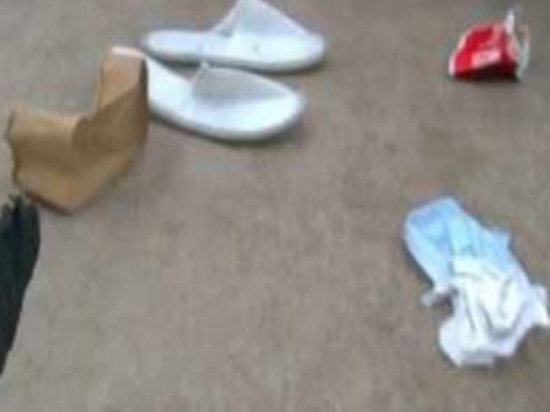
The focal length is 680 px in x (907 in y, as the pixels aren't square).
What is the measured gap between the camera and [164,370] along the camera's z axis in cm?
52.6

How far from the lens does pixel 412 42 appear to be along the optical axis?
1.069 m

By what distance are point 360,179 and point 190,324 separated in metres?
0.268

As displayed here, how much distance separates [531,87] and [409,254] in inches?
16.37

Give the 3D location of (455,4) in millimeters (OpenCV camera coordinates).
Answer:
(319, -266, 1213)

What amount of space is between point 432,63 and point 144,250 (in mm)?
552

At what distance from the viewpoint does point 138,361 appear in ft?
1.747

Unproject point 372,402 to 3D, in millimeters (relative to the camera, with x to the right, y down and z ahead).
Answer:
(73, 112, 513)

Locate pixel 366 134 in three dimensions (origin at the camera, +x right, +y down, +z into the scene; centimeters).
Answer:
(11.1, -6.5, 83.5)

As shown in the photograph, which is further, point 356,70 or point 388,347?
point 356,70

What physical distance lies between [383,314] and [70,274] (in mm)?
280

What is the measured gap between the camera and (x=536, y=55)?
3.458ft

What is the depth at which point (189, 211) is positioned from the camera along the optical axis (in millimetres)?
692

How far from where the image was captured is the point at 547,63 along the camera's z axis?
1037mm

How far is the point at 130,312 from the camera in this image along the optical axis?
576 mm

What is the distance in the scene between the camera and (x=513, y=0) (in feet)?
4.070

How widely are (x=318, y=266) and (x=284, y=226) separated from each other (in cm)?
6.0

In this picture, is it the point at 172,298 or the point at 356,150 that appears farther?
the point at 356,150

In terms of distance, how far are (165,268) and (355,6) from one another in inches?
26.70

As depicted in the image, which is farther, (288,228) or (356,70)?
(356,70)

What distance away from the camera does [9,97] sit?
2.842ft
